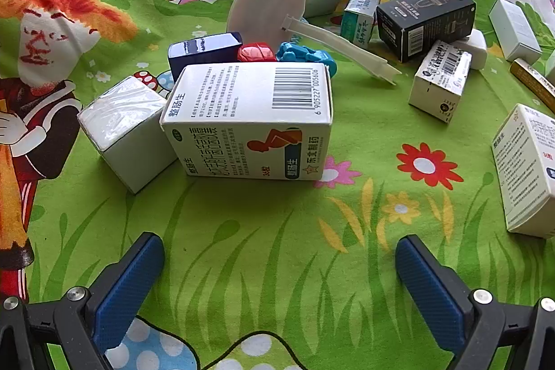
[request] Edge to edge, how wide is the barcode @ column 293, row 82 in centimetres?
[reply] 1.6
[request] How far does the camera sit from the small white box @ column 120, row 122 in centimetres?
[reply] 11.1
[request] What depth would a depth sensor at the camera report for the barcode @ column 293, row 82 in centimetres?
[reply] 11.3
